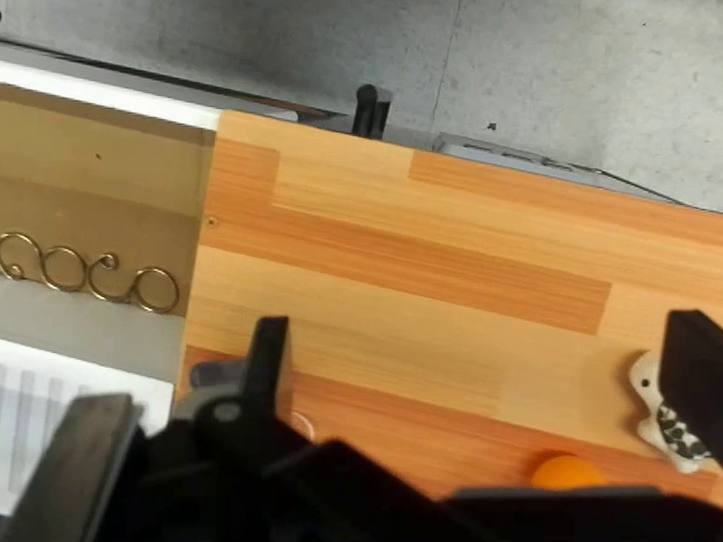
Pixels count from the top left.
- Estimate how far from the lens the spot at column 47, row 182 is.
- Approx. 48.9 centimetres
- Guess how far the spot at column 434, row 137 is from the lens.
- Approx. 96.2 centimetres
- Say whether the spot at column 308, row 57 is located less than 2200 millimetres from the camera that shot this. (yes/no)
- Yes
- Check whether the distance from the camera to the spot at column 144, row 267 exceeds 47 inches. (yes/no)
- No
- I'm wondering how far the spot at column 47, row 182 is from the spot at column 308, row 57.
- Approx. 54.4 centimetres
